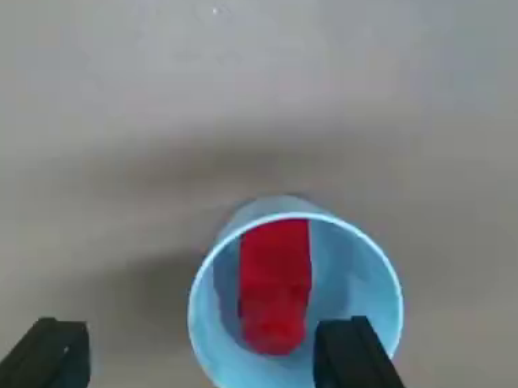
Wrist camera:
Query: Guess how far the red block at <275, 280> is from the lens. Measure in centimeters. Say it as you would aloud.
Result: Twenty-two centimetres.
